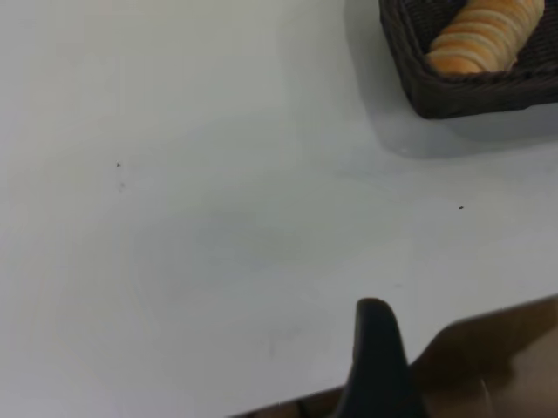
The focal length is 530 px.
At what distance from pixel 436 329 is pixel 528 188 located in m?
0.151

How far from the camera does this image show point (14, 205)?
463 millimetres

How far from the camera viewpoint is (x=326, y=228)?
0.450m

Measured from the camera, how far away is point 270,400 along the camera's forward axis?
1.310 ft

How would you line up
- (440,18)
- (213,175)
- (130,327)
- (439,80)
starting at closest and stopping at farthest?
(439,80), (130,327), (213,175), (440,18)

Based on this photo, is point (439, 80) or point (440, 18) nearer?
point (439, 80)

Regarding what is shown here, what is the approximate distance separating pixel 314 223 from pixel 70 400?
23.2cm

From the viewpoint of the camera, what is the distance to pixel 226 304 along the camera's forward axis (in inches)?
16.80

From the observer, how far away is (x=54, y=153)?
0.481 meters

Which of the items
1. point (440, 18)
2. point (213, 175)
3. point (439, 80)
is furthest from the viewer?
point (440, 18)

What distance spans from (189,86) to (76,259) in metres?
0.190

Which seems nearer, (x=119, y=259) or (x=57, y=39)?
(x=119, y=259)

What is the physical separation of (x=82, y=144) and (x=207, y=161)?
4.53 inches

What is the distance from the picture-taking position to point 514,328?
1.368 ft

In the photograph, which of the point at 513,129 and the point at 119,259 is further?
the point at 513,129

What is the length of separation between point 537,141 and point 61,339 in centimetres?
43.3

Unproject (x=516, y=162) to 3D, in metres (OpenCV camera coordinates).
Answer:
(0.202, -0.047, 0.471)

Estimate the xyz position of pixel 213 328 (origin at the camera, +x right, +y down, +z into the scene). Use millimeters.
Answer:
(-56, 89, 420)

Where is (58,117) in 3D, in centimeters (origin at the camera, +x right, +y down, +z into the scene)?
(-20.8, -9.1, 49.6)

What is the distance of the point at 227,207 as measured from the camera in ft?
1.503

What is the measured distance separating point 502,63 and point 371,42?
132mm

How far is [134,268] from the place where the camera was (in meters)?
0.439

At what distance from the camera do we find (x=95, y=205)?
461 millimetres
